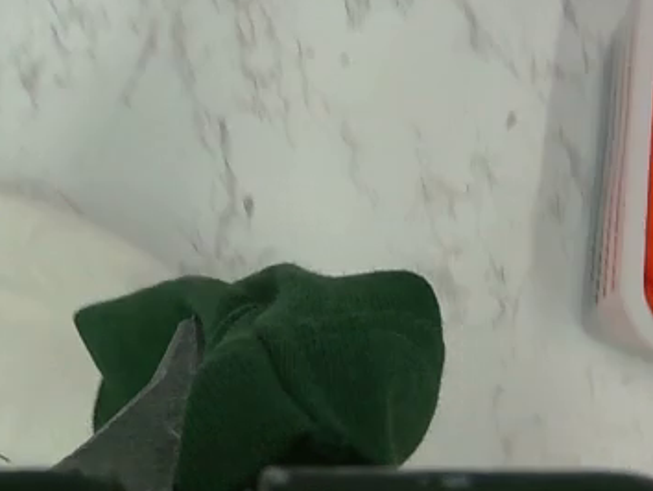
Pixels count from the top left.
the point at (x=349, y=111) distance from viewpoint - 22.3 inches
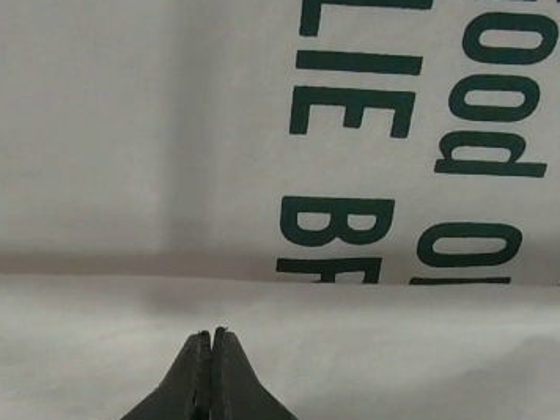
the point at (x=147, y=238) distance from viewpoint - 6.4 inches
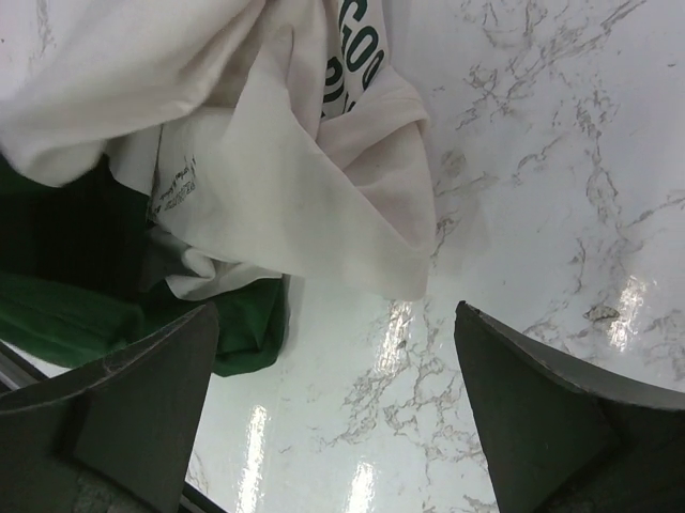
the point at (x=536, y=21) distance from viewpoint - 7.2 inches
